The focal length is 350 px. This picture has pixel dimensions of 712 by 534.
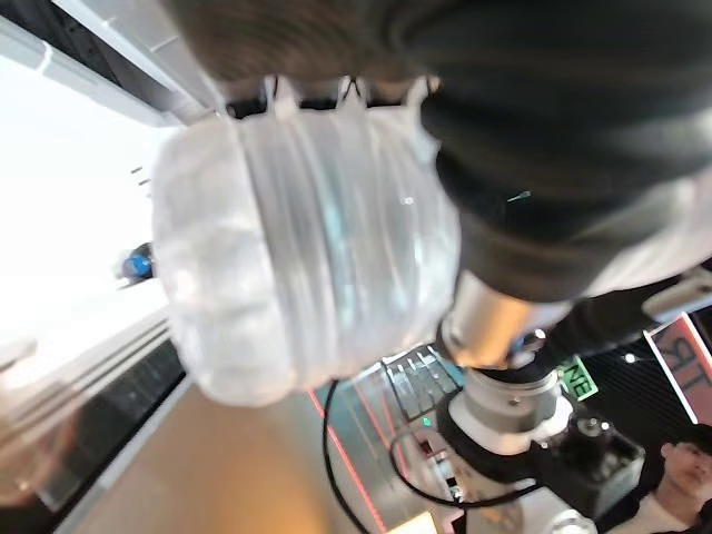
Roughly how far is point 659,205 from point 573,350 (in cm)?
17.5

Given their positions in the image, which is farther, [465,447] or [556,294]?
[465,447]

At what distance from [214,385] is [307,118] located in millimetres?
105

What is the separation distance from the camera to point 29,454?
14.2 centimetres

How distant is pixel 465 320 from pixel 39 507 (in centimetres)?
18.1

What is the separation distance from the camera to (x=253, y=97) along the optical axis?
9.8cm

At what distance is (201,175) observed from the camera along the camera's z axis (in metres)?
0.119

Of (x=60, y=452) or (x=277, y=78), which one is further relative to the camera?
(x=60, y=452)

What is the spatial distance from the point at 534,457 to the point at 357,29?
270 mm

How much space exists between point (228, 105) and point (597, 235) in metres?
0.098

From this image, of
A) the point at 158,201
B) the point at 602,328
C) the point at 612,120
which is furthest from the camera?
the point at 602,328

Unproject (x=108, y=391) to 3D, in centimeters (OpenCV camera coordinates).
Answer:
(-14.2, 5.8, 19.5)

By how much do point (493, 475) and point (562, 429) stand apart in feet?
0.219

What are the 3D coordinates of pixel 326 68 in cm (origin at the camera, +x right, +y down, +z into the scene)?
(-0.8, -4.8, 7.6)

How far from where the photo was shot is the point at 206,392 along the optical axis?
0.137 metres

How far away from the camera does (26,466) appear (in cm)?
13.8

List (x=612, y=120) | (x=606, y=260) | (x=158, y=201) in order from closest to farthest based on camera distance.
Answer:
(x=612, y=120) → (x=606, y=260) → (x=158, y=201)

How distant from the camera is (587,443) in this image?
21.3 centimetres

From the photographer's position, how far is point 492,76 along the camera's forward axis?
0.179 ft

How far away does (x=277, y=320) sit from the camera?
0.127 metres

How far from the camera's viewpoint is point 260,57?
0.239 ft

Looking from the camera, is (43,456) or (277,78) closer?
(277,78)

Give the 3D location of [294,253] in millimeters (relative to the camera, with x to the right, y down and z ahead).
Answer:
(-23, -12, 118)
